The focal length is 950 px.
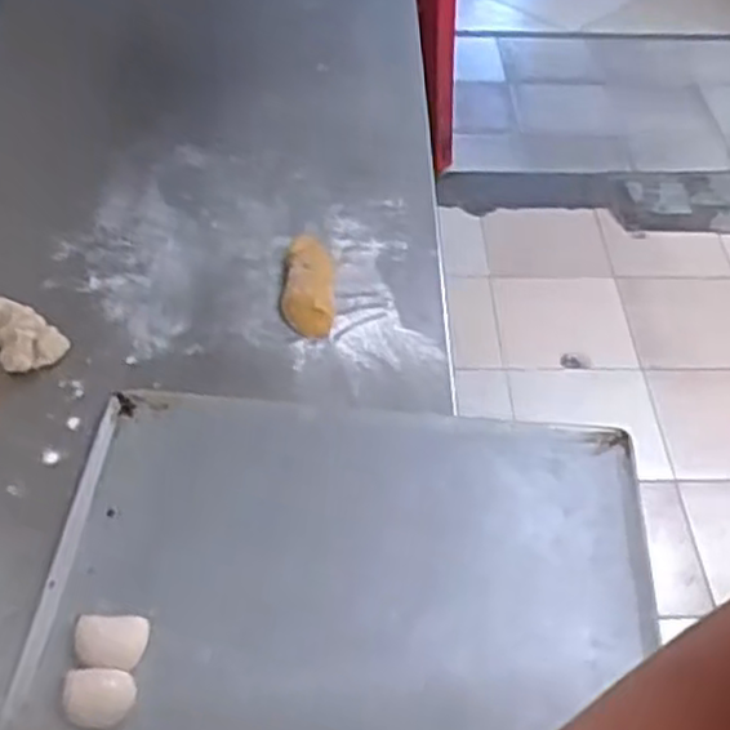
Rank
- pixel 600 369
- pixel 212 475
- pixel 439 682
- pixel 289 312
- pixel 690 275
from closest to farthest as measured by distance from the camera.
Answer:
pixel 439 682, pixel 212 475, pixel 289 312, pixel 600 369, pixel 690 275

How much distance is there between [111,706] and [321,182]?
2.206 ft

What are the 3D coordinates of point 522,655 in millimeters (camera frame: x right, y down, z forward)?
(115, 212, 685)

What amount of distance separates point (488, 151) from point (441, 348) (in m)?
2.051

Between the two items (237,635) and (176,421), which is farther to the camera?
(176,421)

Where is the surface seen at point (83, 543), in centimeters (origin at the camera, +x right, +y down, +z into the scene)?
(-21.7, 13.8, 74.1)

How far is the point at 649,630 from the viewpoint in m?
0.680

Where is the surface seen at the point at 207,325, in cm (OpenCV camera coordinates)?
(-15.3, -3.8, 92.8)

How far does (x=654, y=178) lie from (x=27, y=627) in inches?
91.72

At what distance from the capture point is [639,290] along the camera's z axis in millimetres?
2200

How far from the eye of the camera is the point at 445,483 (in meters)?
0.792

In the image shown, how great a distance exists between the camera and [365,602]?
28.29 inches

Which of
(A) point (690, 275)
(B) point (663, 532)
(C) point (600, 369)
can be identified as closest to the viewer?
(B) point (663, 532)

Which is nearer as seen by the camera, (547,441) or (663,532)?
(547,441)

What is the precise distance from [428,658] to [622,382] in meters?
1.437

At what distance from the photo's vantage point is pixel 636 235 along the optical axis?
2365 millimetres

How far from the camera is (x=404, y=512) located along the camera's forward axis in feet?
2.541

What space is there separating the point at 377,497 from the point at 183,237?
0.397m

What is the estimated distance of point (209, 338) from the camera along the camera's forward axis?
3.003 ft

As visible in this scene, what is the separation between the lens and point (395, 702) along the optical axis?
65.8 cm

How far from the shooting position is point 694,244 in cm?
234.9

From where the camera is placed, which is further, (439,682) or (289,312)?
(289,312)

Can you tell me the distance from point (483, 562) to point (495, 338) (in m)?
1.328
